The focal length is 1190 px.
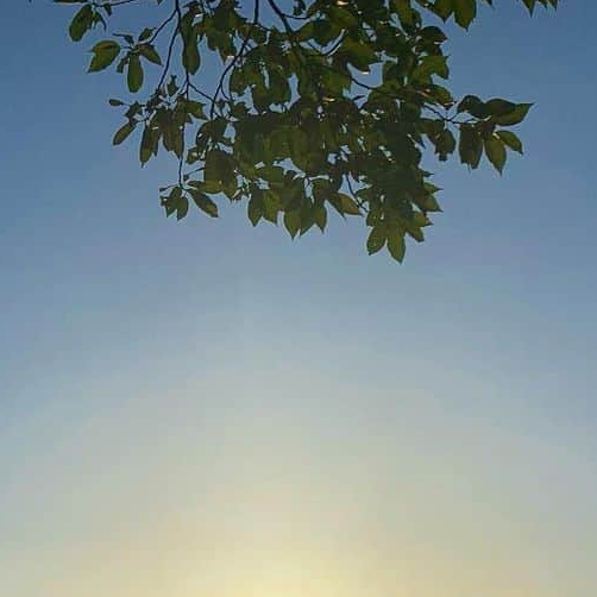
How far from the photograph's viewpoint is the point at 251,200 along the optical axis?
1257cm

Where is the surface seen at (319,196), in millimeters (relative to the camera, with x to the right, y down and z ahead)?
(211, -1029, 12127)

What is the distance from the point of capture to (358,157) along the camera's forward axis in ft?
39.4

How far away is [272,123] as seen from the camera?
39.7 feet

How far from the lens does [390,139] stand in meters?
11.7

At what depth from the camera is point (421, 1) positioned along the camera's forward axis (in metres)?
12.8

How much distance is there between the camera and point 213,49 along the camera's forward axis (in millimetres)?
12402

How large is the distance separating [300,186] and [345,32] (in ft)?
5.19

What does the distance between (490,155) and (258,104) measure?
101 inches

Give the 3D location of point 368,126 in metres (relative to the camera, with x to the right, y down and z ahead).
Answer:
(0.70, -1.72, 12.00)

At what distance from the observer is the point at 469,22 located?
12366mm

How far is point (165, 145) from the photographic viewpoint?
12338 millimetres

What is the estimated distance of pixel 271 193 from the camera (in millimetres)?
12505

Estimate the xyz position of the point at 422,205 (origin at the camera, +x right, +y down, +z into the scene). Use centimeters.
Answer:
(122, -91, 1170)

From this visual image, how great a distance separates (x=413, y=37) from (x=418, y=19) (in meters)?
0.26

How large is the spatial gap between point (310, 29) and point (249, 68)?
0.74 metres

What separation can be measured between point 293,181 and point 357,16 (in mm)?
1794

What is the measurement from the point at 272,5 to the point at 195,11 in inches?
32.1
